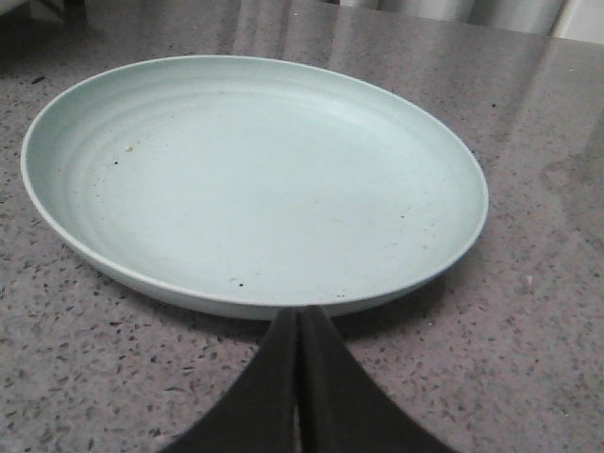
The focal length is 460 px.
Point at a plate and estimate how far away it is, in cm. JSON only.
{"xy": [246, 180], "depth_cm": 23.1}
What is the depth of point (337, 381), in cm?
7.9
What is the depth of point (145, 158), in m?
0.233
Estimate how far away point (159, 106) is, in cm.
26.6
